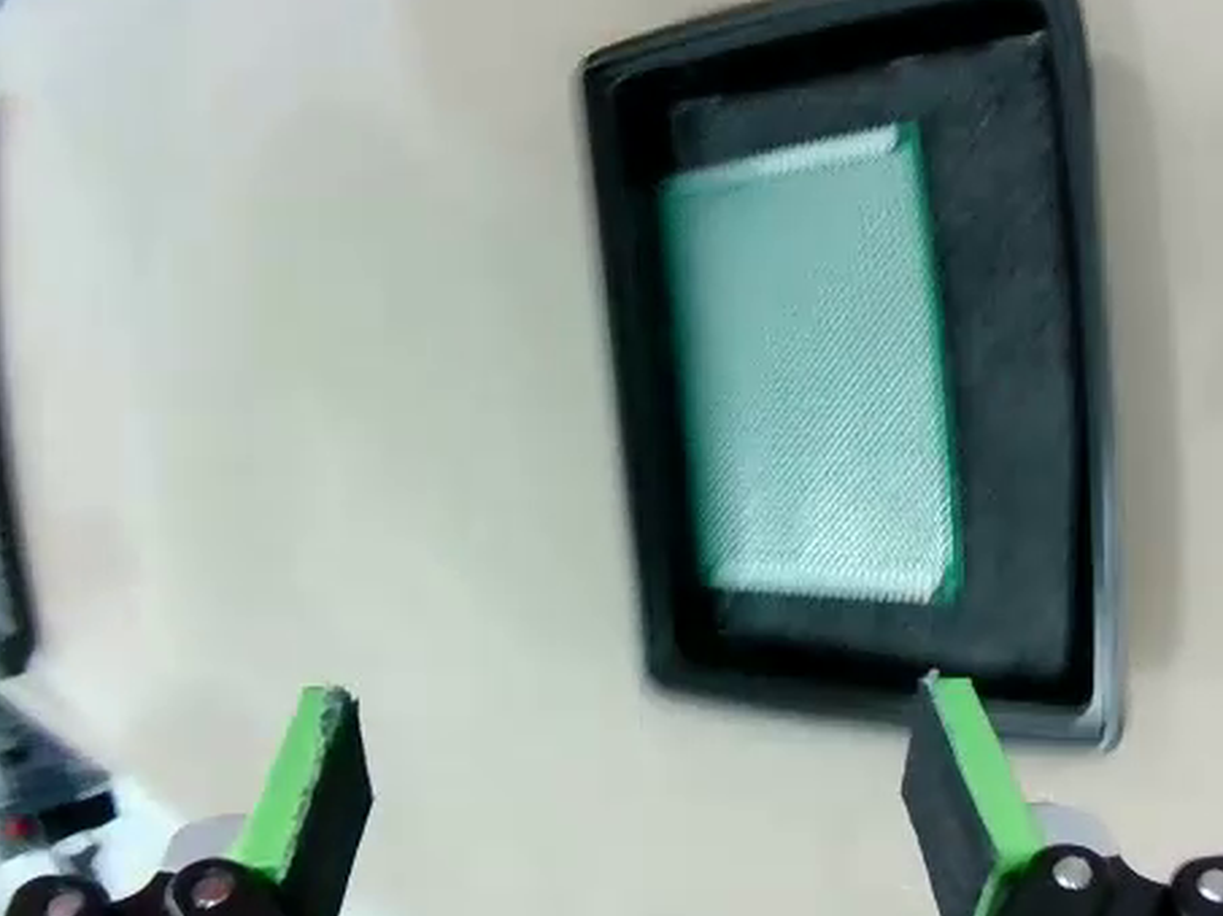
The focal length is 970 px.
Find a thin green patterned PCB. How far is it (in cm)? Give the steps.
Position in the image: (800, 252)
Edges: (788, 149), (837, 595)
Size in pixels = √((837 - 788)² + (595 - 149)²) = 449 px
True size ≈ 12.3 cm
Depth = focal length × true size / size in pixels = 970 × 12.3 / 449 = 26.6 cm
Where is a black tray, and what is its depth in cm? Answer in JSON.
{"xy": [819, 49], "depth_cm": 23.5}
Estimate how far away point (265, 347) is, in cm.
43.2
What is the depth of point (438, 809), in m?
0.407
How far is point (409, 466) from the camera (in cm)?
38.3
